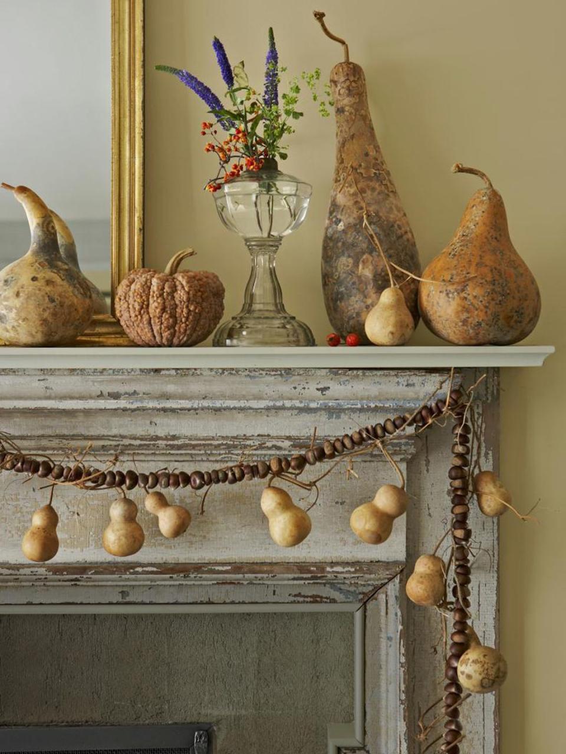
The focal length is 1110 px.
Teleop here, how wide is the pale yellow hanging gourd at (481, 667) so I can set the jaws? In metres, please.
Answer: About 0.065 m.
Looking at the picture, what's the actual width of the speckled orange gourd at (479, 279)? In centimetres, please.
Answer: About 15.2 cm.
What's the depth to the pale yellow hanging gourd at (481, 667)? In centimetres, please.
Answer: About 147.9 cm.
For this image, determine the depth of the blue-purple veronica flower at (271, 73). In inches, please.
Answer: About 61.5 in.
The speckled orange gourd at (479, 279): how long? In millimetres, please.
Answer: About 233 mm.
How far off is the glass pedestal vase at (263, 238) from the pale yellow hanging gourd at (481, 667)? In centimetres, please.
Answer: About 66.0 cm.
